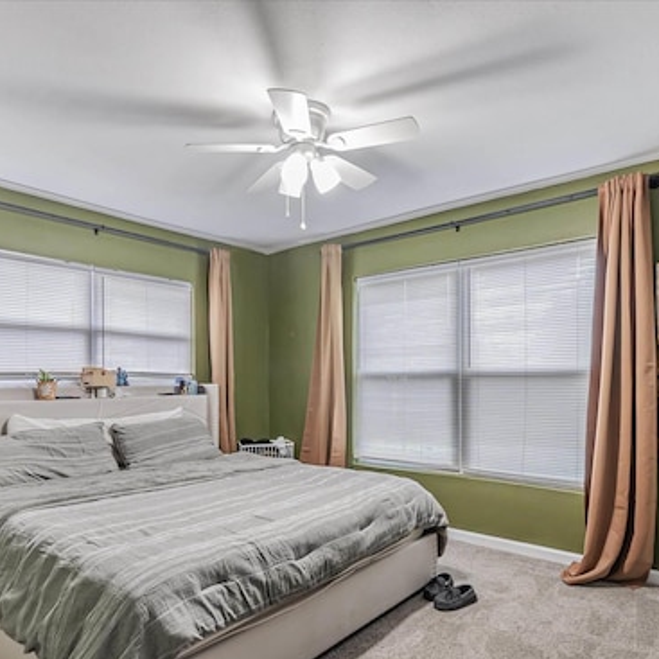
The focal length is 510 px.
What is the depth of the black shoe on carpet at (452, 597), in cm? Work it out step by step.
Edge pixels: (432, 603), (476, 592)
True size: about 24.9 cm
Size in the image = sqrt((476 - 432)^2 + (603 - 592)^2) = 45 px
Distance from the camera = focal length * true size / size in the image = 510 * 24.9 / 45 = 282.2 cm
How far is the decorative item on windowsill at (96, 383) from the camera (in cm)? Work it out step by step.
Edge pixels: (80, 381), (117, 381)
True size: about 27.6 cm
Size in the image = 117 - 80 = 37 px
Distance from the camera = focal length * true size / size in the image = 510 * 27.6 / 37 = 380.4 cm
